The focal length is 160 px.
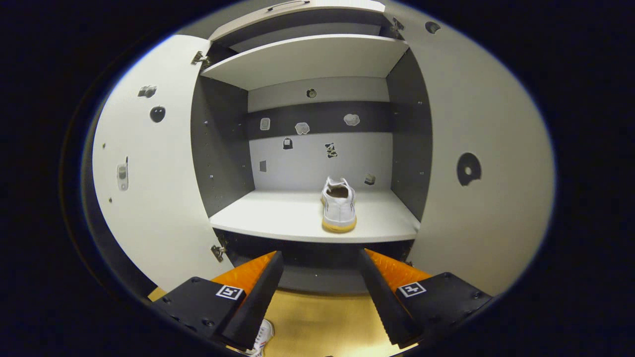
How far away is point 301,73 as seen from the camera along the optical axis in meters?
0.39

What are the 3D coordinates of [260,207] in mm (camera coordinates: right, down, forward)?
(-156, 77, 400)

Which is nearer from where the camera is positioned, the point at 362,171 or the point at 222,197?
the point at 222,197

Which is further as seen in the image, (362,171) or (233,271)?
(362,171)

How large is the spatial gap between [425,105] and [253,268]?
354 mm

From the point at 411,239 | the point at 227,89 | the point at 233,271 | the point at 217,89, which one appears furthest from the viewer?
the point at 227,89

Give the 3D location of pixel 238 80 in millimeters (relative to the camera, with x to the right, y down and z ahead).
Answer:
(-252, -366, 346)

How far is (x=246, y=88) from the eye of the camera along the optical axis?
0.43m

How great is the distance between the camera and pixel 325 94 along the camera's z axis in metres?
0.44

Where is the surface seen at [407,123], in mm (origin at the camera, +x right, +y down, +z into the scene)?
(210, -157, 305)

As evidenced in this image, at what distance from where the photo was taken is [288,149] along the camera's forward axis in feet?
1.67

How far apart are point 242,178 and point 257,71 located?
1.301 ft

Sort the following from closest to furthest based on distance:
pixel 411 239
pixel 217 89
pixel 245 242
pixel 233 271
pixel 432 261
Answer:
pixel 233 271 → pixel 432 261 → pixel 411 239 → pixel 217 89 → pixel 245 242

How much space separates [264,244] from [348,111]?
58.5 centimetres

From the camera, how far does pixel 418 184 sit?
11.07 inches

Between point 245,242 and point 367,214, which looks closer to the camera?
point 367,214

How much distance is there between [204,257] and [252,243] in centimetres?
24.9

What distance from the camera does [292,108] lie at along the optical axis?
1.533 feet

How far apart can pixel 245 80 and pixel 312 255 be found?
2.221 ft

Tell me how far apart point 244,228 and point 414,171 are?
38.8 cm

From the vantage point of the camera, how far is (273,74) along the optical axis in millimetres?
367

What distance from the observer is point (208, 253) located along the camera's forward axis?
27.7 cm

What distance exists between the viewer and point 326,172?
20.27 inches
